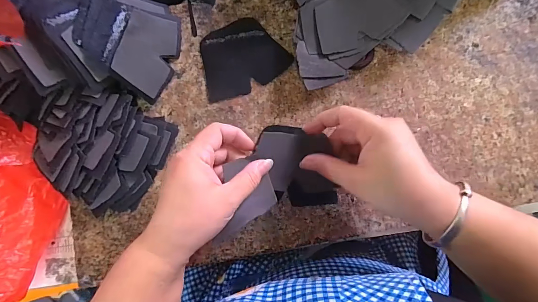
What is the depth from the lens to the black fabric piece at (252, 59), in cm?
33.2
